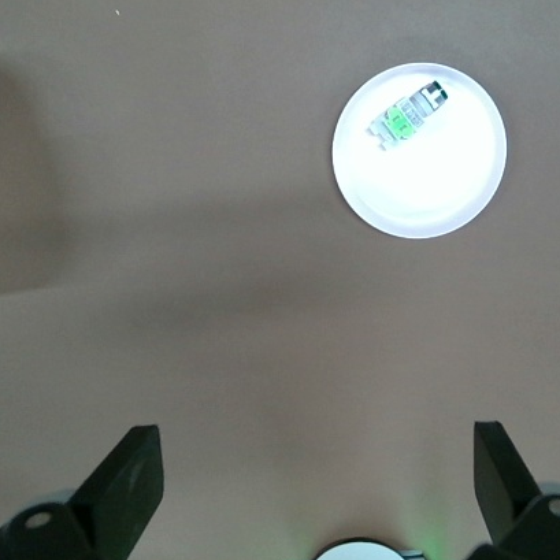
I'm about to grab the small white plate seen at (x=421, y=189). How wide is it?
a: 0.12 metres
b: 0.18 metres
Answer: b
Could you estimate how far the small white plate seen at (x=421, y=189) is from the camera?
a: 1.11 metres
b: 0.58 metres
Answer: b
